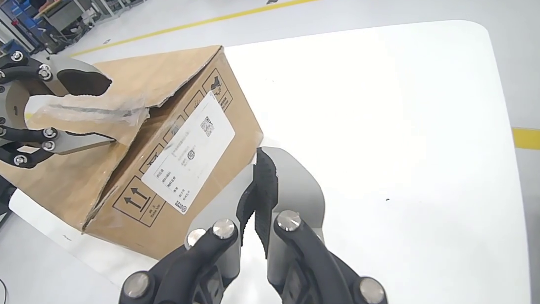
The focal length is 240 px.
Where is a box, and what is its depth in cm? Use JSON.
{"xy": [97, 190], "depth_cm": 20.0}
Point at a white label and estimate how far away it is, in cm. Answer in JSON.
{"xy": [176, 176], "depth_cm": 25.9}
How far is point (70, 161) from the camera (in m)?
0.25
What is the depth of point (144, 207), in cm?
23.2
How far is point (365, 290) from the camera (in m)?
0.07
